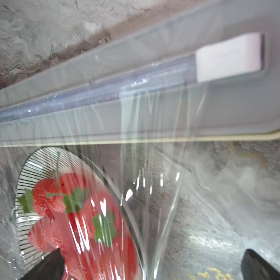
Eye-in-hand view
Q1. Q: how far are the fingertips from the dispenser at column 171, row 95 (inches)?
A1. 3.1 inches

